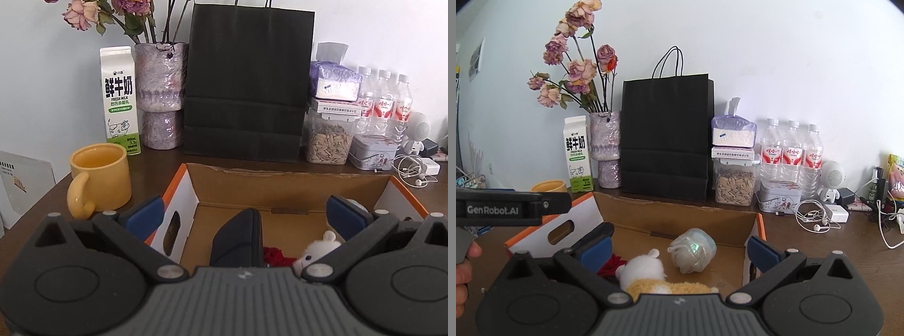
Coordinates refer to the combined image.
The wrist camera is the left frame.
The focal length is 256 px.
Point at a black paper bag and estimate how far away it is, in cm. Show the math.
Position in the image: (247, 84)
Endpoints: (188, 57), (308, 69)
Apparent size = sqrt((308 - 188)^2 + (69 - 57)^2) = 121 px
Physical size: about 24.8 cm
Depth = focal length * physical size / apparent size = 256 * 24.8 / 121 = 52.5 cm
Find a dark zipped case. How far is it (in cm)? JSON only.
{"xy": [237, 234], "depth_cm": 24.9}
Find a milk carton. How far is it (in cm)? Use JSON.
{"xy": [120, 101], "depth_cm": 47.7}
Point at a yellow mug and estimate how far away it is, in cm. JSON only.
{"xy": [99, 179], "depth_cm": 31.3}
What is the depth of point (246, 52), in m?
0.503
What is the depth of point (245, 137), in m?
0.551
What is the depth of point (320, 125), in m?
0.535
